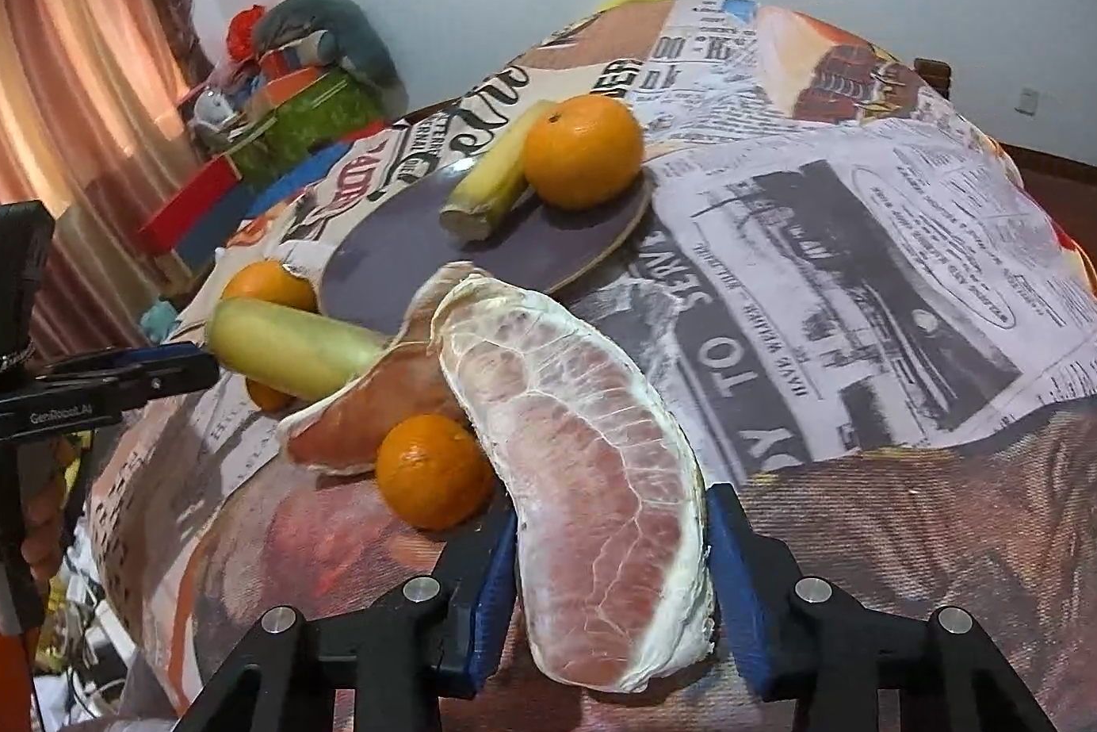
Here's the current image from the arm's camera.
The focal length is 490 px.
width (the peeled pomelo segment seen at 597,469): 4 centimeters.
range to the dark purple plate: 24 centimeters.
